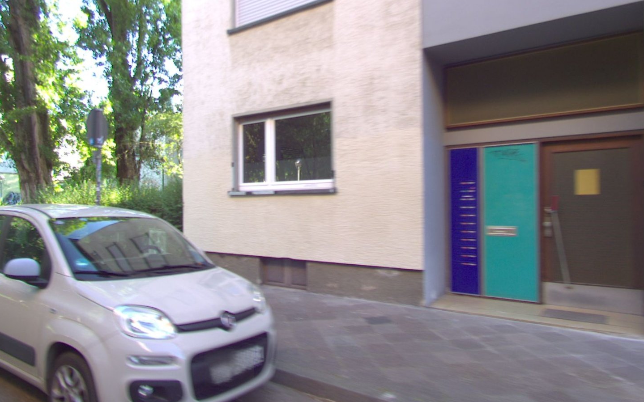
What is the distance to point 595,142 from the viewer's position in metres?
5.65

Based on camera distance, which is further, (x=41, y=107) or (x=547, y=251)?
(x=41, y=107)

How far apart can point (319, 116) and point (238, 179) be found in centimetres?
370

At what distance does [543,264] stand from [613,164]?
1.38 meters

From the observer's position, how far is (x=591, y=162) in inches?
224

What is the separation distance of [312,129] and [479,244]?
6090 millimetres

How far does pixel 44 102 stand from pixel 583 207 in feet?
44.6

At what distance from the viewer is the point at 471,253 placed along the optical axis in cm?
638

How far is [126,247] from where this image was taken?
14.9 feet

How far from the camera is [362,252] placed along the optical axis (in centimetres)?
628

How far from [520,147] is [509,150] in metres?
0.13

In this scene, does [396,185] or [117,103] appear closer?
[396,185]

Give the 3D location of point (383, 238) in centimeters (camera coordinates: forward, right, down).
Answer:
(610, 80, 48)

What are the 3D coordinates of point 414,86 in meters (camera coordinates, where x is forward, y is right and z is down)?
(5.86, 1.16, -1.43)

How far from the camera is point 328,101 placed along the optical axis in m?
6.68

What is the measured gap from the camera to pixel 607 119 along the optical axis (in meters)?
5.52

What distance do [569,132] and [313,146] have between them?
260 inches

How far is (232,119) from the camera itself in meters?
7.58

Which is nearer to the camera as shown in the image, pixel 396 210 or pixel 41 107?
pixel 396 210

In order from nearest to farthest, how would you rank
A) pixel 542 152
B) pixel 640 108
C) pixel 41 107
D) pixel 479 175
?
pixel 640 108 → pixel 542 152 → pixel 479 175 → pixel 41 107

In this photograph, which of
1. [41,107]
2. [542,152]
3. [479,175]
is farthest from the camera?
[41,107]

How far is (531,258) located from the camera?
5.99 meters

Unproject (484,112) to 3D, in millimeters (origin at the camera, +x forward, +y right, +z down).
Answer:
(6202, 2155, -1144)
